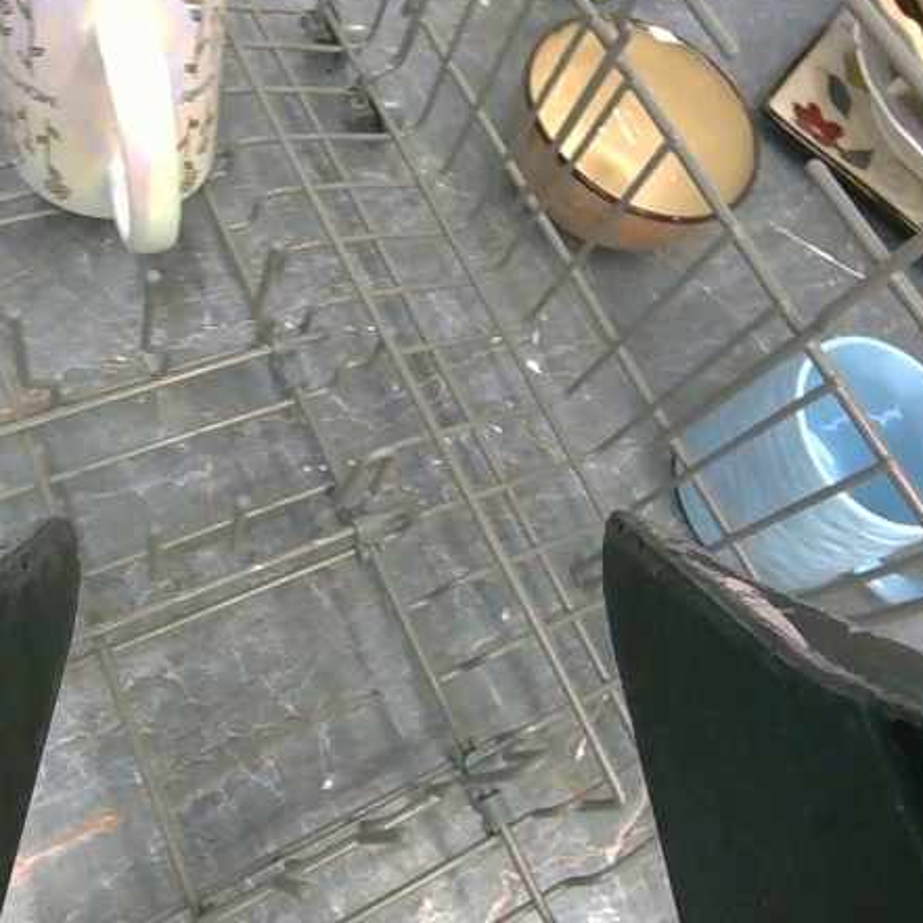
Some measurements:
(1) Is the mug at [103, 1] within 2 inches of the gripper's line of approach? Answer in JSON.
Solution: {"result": false}
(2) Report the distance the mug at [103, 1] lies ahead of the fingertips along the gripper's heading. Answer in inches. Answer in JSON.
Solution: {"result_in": 8.1}
